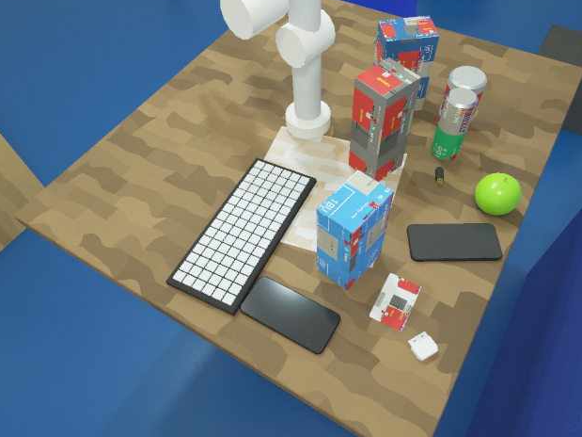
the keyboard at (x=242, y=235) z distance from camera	75.0cm.
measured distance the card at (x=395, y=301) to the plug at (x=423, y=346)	8.3cm.
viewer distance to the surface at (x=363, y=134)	75.6cm.
